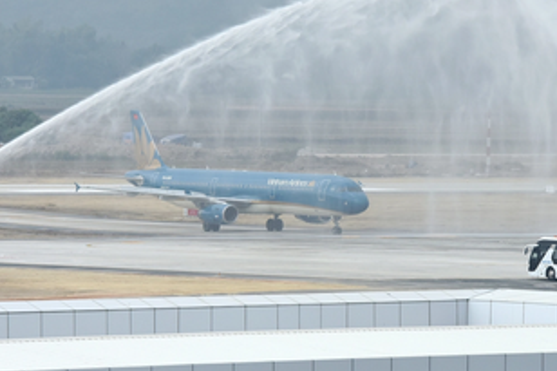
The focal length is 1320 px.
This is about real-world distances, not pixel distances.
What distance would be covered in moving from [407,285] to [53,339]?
4231 cm

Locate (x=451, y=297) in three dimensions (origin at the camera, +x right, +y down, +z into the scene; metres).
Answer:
(6.67, 4.33, 50.92)

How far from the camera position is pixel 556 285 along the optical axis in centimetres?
7565

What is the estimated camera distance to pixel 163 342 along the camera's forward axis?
37.9 m

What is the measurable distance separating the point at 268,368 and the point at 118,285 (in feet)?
165

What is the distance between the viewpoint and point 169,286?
77645mm

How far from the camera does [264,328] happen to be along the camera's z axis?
4608cm

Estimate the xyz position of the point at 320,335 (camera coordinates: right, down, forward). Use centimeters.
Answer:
(130, 460, 4045)

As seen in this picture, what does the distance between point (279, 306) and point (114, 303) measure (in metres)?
5.71

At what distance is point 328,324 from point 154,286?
31787mm

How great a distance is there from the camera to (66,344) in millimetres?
37646

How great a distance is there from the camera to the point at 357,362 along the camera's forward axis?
1188 inches

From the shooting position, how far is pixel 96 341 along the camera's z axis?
39017 millimetres

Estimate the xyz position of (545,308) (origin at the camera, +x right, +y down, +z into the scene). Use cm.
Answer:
(995, 459, 4915)

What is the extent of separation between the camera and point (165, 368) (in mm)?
29034

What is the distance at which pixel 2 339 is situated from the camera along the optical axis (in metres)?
41.7

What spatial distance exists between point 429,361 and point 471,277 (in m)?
48.4
